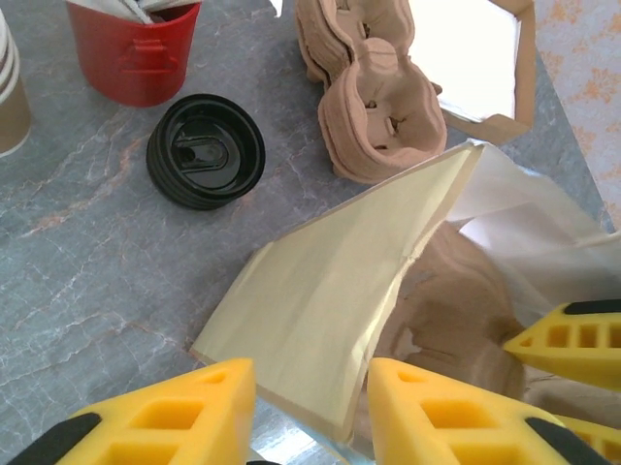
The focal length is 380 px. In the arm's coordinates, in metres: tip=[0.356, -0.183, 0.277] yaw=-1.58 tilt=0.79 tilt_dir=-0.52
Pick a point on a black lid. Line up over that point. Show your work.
Black lid: at (206, 149)
Spot straight below the gripper: (179, 334)
Gap right in the image ≈ 0.007 m
Gap up in the image ≈ 0.152 m
Image right, in the arm's axes = (cos(yaw), sin(yaw)) = (cos(-1.58), sin(-1.58)) = (-0.009, -1.000)
Image up, in the arm's axes = (-sin(yaw), cos(yaw)) = (1.000, -0.009)
Move = gap right · image right + gap up · image up = 0.007 · (-0.009, -1.000) + 0.152 · (1.000, -0.009) = (0.152, -0.008) m
Target = tip + move = (0.356, -0.183) + (0.152, -0.008) = (0.508, -0.191) m
Length of the move = √(0.152² + (-0.008)²) = 0.152 m
Lined up to begin with (within 0.02 m)? 0.152 ≥ 0.02, so no
